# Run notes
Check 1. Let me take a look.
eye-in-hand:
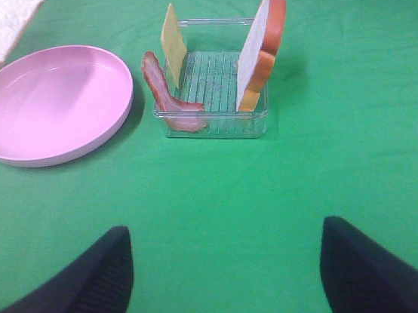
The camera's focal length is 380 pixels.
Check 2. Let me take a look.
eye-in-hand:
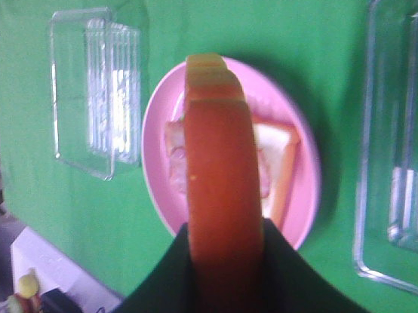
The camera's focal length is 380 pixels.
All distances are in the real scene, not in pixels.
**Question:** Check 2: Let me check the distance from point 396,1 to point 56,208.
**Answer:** I get 594 mm.

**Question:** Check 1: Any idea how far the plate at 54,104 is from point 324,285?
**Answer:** The distance is about 474 mm.

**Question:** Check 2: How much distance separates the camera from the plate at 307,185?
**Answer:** The camera is 318 mm from the plate at 307,185.

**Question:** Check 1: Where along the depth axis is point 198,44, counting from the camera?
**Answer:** Its depth is about 583 mm.

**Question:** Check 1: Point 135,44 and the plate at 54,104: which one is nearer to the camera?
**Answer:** Closer: the plate at 54,104

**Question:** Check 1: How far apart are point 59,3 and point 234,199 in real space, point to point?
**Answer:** It's about 517 mm.

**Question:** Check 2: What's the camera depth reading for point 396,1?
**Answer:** Maybe 256 mm.

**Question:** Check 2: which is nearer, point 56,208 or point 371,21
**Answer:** Point 371,21 is closer to the camera.

